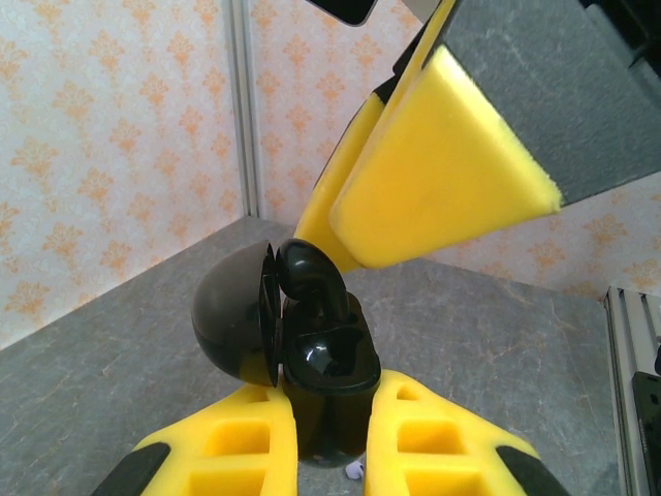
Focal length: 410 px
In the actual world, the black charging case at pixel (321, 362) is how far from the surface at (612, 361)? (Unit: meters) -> 0.587 m
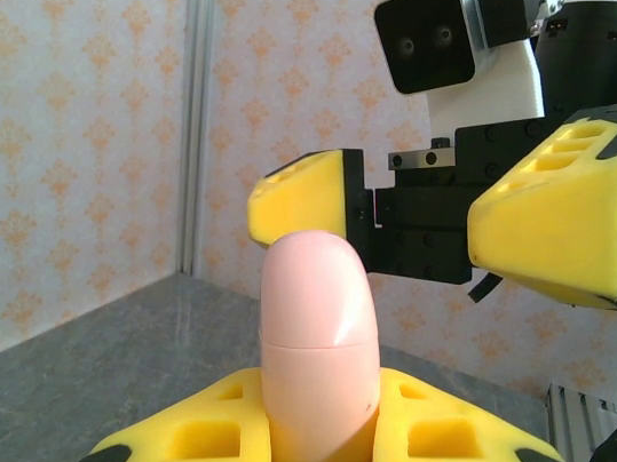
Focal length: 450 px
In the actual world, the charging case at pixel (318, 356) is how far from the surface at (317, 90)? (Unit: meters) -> 0.756 m
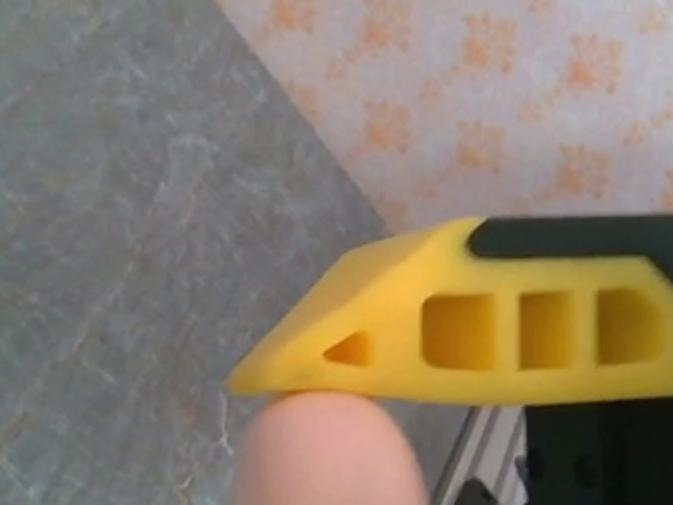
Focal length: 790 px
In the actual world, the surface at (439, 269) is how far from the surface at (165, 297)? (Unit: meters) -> 0.388 m
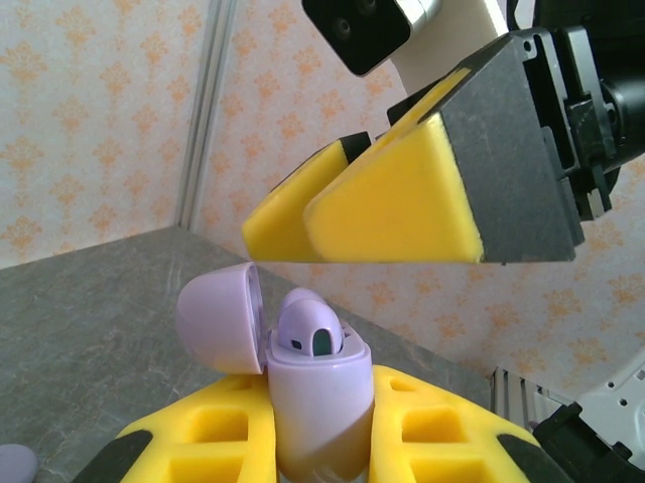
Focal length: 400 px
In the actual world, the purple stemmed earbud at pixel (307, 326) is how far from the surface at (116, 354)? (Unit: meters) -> 0.496 m
